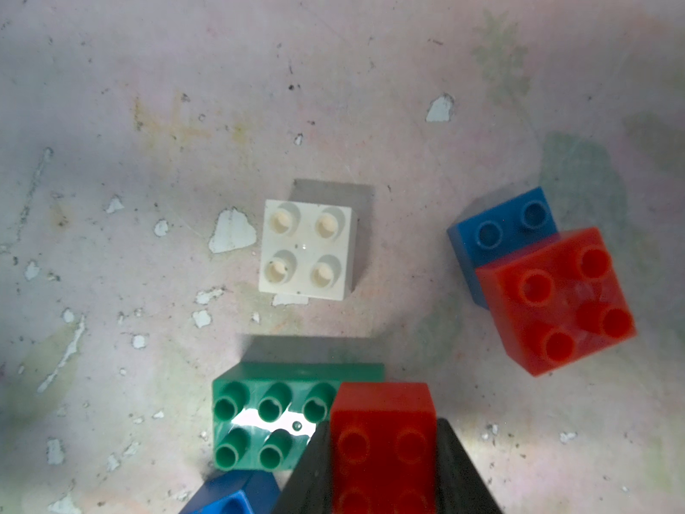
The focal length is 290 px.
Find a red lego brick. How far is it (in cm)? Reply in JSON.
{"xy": [382, 416], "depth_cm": 8.5}
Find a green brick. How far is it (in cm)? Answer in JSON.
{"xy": [271, 400], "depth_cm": 11.1}
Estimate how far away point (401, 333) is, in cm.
12.4
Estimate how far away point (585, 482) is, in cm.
12.1
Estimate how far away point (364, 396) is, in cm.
9.4
